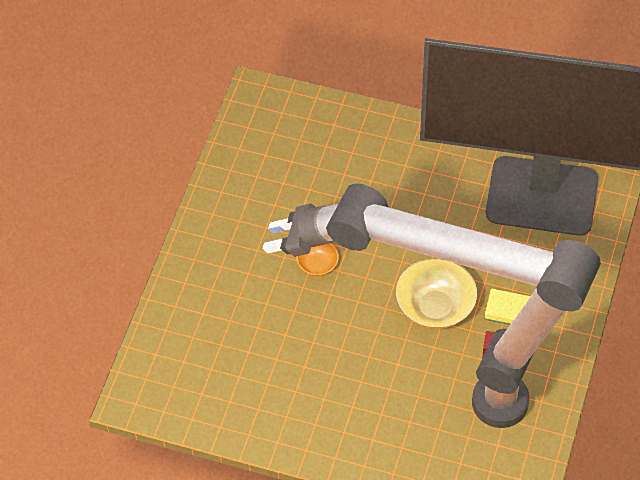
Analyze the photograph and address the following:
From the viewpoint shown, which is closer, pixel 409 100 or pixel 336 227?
pixel 336 227

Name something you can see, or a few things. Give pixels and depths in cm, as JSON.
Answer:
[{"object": "sponge", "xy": [504, 306], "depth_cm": 395.2}]

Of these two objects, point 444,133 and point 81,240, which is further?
point 81,240

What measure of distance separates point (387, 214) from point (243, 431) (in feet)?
1.880

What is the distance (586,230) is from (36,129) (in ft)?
6.054

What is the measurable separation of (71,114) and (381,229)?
78.98 inches

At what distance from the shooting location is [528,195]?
13.503ft

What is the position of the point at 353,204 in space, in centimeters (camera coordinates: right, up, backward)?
(6.0, 6.4, -357.0)

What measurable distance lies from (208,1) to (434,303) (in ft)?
6.098

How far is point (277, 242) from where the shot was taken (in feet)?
12.143

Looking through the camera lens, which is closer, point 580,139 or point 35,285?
point 580,139

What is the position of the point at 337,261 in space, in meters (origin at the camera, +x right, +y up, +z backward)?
(0.035, -0.043, -4.015)

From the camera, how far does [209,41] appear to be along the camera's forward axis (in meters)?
5.495

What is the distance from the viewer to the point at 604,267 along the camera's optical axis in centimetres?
402.9

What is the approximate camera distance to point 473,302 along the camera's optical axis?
3.934 m

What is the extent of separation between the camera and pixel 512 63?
3.770 meters

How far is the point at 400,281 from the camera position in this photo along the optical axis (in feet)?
12.994

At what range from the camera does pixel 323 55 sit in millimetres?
5462
